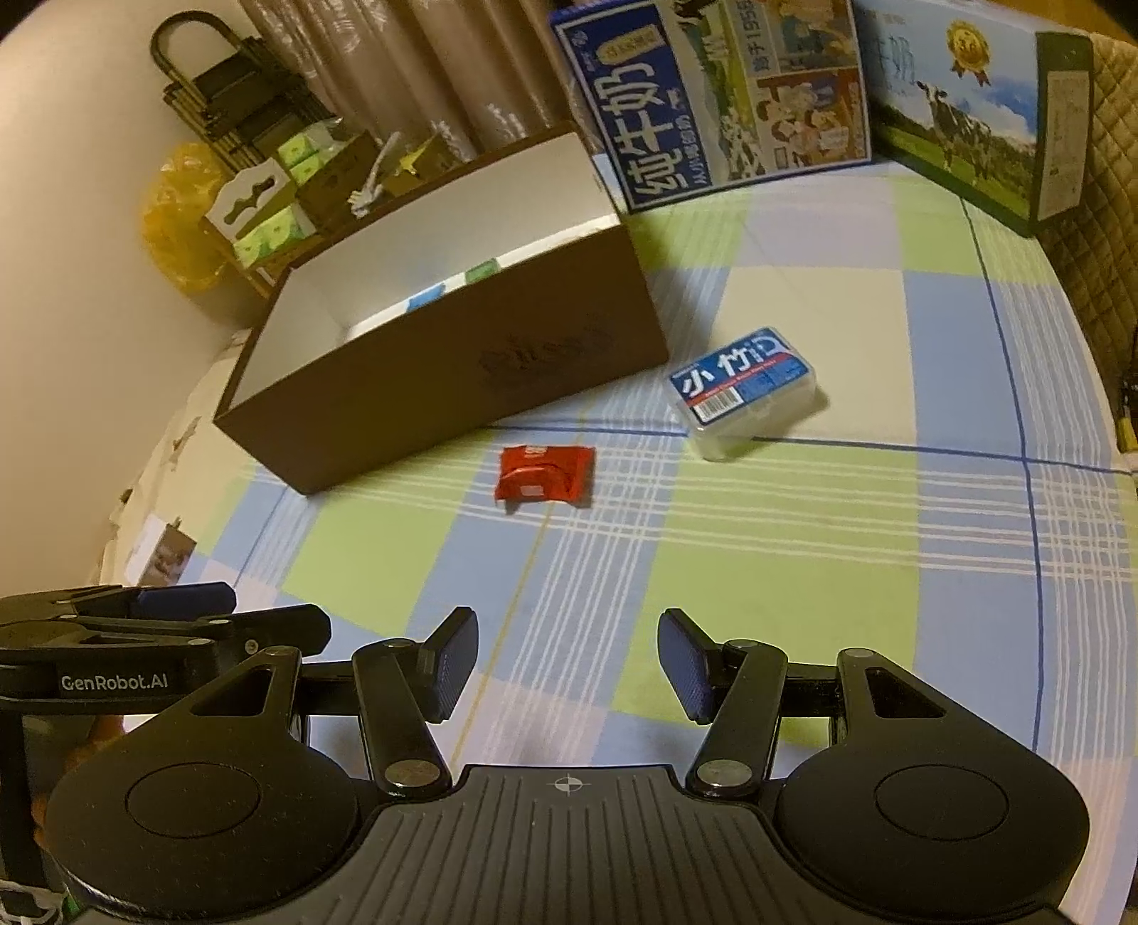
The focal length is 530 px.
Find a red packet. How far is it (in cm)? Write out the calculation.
Position in the image: (535, 473)
Edge pixels: (500, 472), (590, 475)
Size in pixels = sqrt((590 - 500)^2 + (475 - 472)^2) = 90 px
True size: about 5.9 cm
Depth = focal length * true size / size in pixels = 530 * 5.9 / 90 = 34.7 cm
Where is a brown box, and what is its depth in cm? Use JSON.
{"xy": [349, 380], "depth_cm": 34.6}
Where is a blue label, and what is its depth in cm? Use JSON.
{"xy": [752, 367], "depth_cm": 30.3}
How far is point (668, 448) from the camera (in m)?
0.34
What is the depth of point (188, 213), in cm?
113.2
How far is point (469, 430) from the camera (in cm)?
40.9
